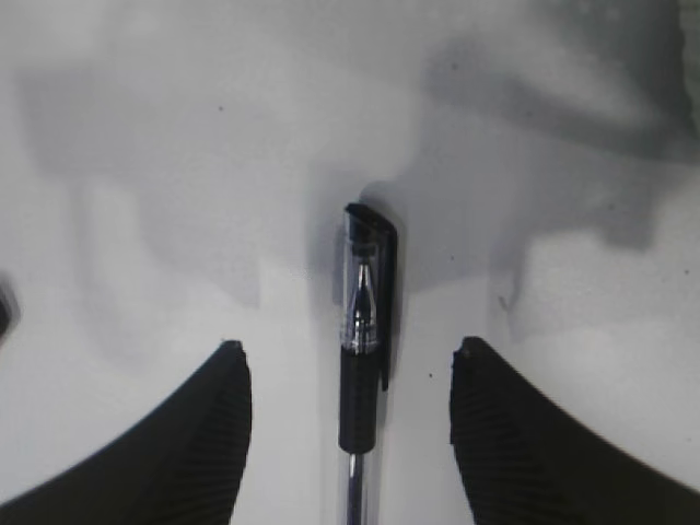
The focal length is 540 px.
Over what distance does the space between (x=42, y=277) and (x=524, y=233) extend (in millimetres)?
137

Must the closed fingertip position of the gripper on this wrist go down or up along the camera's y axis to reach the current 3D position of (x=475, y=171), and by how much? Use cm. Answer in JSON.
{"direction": "up", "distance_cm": 4.2}

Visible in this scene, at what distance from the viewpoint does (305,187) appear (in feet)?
0.447

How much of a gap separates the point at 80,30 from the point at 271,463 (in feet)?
0.431

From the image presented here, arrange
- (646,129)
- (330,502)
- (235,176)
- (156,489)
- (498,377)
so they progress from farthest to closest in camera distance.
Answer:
(330,502), (235,176), (646,129), (498,377), (156,489)

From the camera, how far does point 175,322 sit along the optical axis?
0.156 m

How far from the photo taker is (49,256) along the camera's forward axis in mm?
157

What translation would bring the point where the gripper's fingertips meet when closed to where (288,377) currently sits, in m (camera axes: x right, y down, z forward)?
(-0.017, 0.014, 0.033)

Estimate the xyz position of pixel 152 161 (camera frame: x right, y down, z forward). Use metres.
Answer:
(-0.053, -0.021, 0.142)

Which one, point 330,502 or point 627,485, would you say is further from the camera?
point 330,502

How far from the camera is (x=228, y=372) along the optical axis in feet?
0.324

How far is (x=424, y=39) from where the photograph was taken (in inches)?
4.76

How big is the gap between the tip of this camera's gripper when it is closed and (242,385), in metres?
0.025

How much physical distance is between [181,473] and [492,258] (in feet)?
0.286

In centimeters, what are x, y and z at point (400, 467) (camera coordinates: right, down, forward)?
(1.4, 6.5, 15.6)

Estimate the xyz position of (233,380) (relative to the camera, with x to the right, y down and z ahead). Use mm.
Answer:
(-22, 26, 102)

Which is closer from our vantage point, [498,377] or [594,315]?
[498,377]

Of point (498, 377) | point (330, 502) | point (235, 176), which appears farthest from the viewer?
point (330, 502)

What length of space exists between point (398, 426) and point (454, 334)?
1.30 inches

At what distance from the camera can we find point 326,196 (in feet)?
0.446

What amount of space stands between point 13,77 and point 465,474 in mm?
147

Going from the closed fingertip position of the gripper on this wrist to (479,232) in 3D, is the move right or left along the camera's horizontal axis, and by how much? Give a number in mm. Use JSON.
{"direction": "right", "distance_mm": 32}

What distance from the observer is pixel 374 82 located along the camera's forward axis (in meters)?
0.126

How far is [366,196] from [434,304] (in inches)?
1.31

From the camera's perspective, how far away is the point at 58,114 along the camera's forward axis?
0.143 m

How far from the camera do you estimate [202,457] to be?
0.281 feet
